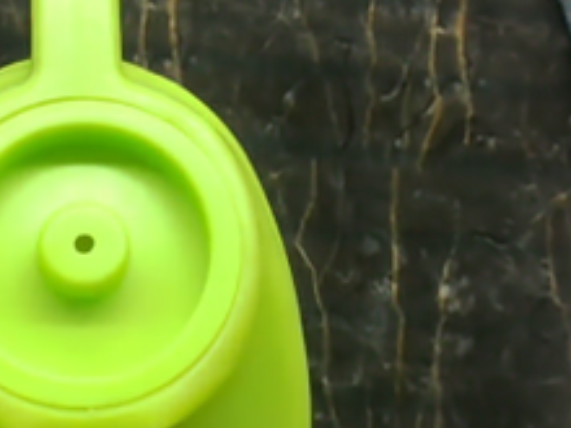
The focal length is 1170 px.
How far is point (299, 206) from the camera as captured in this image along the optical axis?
23.01 inches

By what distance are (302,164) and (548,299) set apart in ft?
0.465

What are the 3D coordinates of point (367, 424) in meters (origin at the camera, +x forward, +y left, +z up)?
(0.589, -0.038, -0.101)

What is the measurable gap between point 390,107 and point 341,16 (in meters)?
0.052

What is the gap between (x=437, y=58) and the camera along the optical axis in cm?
60.7

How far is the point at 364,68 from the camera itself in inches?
23.48

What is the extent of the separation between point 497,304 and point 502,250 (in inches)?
1.07

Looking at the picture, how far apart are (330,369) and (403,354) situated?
38mm

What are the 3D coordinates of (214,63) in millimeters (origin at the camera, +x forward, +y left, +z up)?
(575, 35, 74)

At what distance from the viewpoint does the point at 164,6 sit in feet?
1.869

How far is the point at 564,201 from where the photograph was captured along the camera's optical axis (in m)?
0.622

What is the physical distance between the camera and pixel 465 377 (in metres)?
0.604

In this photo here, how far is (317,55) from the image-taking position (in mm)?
590

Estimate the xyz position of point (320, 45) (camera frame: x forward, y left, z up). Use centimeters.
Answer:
(59.1, -1.8, 8.4)

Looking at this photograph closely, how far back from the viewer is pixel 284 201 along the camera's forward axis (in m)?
0.583

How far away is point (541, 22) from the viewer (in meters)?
0.624
